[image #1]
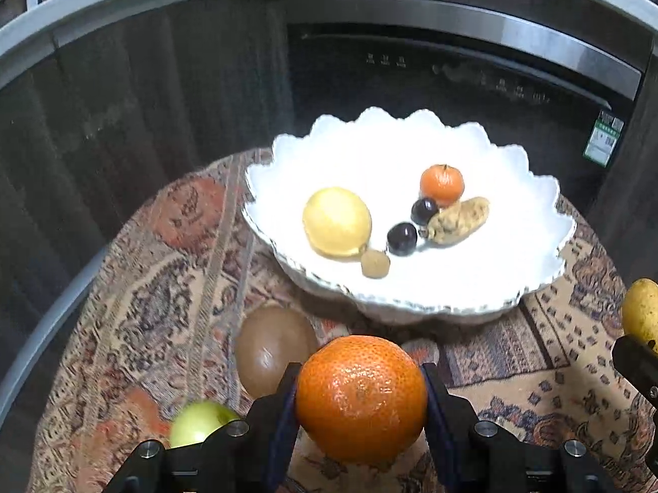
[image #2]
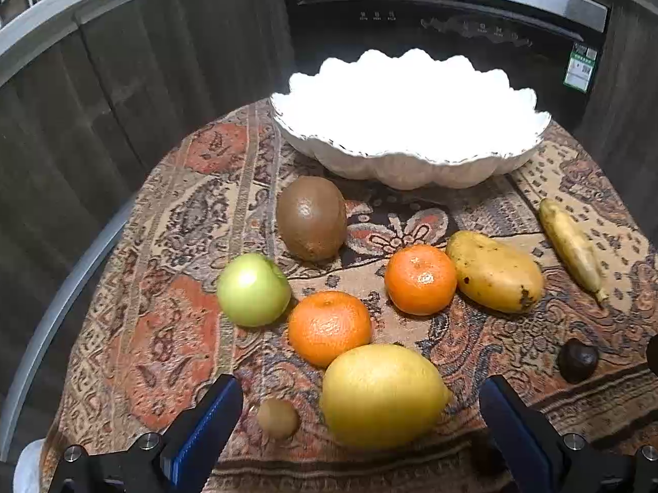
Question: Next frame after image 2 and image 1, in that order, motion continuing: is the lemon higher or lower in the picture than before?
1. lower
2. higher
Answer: 2.

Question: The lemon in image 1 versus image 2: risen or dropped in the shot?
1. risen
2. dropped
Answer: 1.

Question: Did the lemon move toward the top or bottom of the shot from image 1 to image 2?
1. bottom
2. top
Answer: 1.

